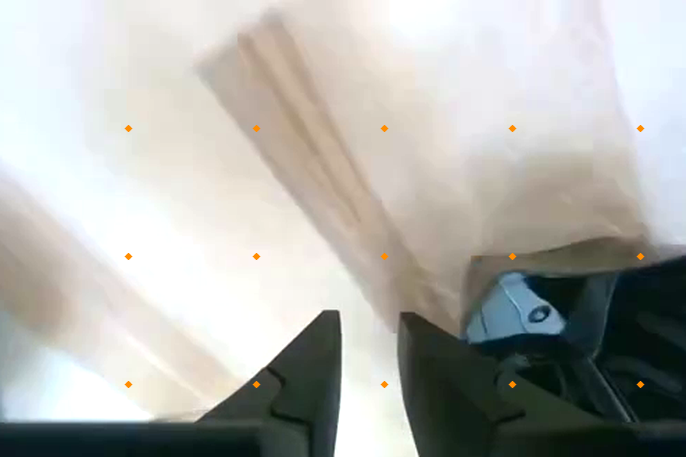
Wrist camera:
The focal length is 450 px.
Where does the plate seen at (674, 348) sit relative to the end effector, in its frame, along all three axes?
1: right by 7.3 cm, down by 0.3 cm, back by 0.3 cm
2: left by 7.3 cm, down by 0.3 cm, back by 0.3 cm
1
